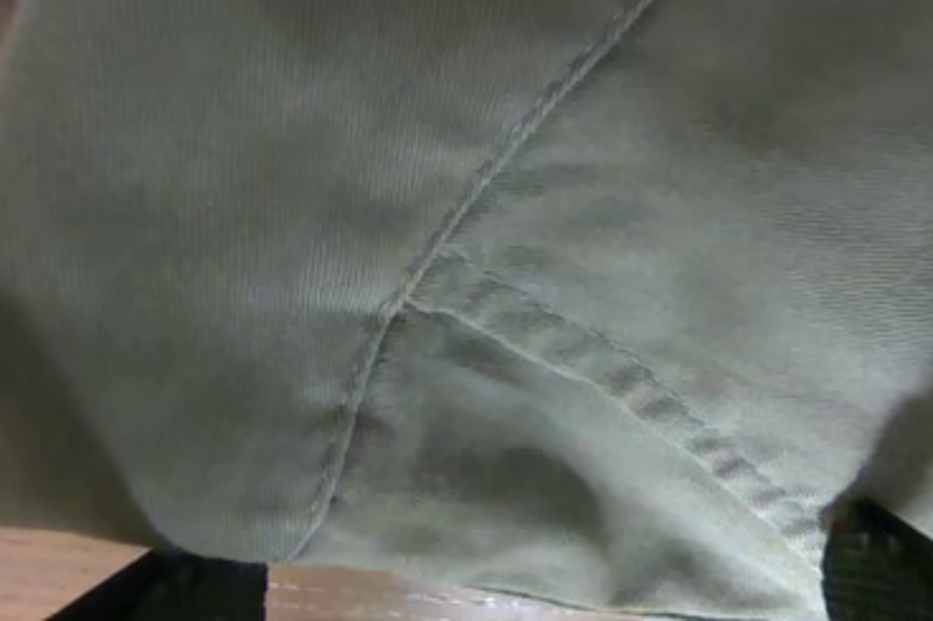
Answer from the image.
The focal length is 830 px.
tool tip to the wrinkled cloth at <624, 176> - 4.9 centimetres
